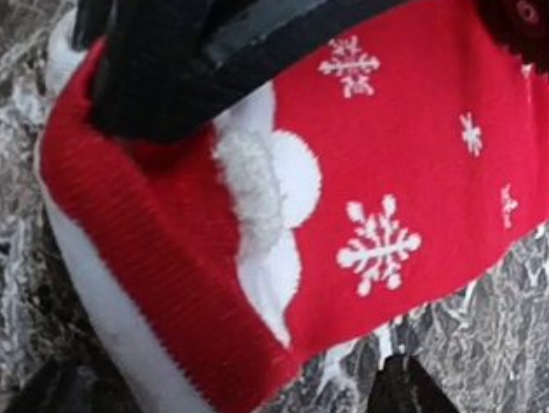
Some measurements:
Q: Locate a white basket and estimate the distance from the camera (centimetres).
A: not found
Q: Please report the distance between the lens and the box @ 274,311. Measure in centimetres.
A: box not visible
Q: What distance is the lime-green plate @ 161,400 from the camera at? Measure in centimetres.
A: lime-green plate not found
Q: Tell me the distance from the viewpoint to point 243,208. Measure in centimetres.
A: 10.9 cm
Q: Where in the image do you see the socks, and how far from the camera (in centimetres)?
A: 415,192, 14.8 cm
